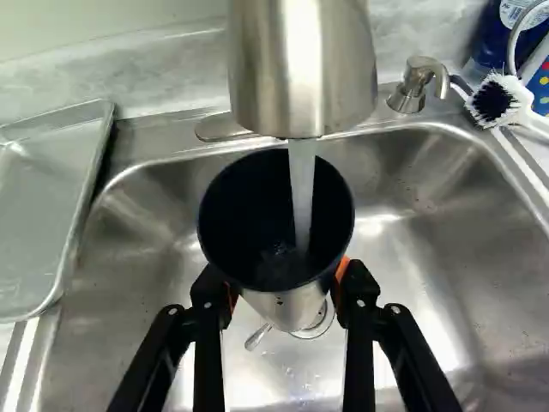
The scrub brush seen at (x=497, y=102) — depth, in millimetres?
245 mm

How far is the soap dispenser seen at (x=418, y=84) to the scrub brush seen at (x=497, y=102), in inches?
3.8 in

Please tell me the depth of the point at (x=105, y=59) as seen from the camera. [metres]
0.282 m

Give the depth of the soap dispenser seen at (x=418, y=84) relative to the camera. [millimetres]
272 mm

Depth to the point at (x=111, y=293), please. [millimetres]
253 mm

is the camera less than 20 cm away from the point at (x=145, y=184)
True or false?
false

